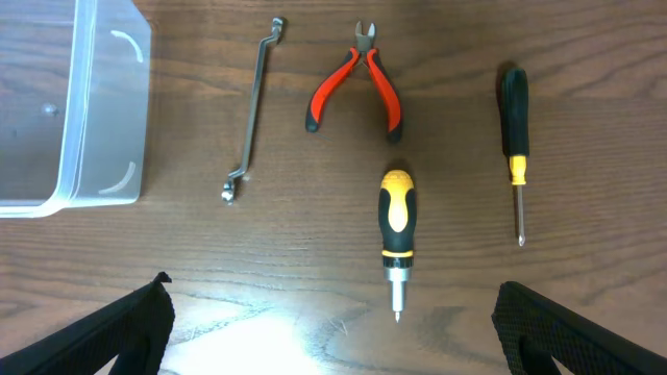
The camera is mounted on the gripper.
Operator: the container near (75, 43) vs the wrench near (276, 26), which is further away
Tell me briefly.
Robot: The wrench, I'd say.
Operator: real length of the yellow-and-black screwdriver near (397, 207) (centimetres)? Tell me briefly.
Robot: Around 12.3 centimeters long.
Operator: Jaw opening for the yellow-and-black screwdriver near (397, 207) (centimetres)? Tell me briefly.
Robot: About 2.2 centimeters across.
